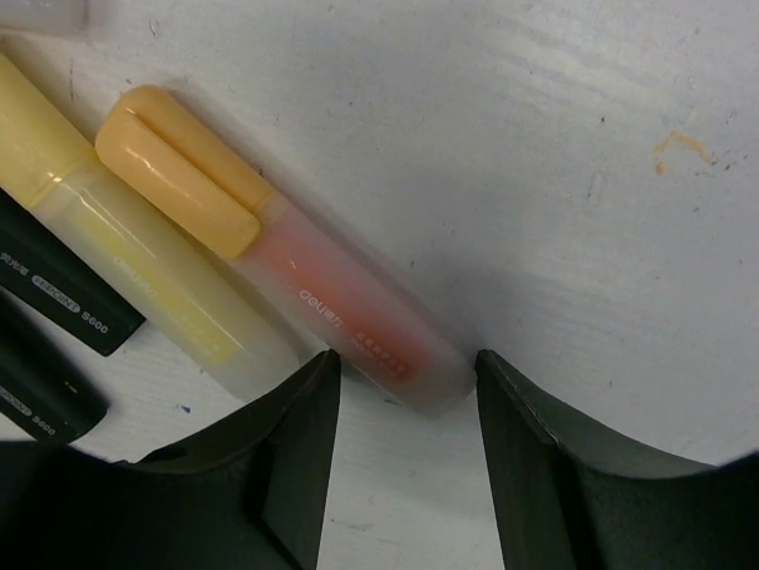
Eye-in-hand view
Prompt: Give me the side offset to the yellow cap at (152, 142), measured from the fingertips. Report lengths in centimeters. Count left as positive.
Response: 5.9

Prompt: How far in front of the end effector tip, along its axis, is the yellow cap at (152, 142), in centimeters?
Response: 1.5

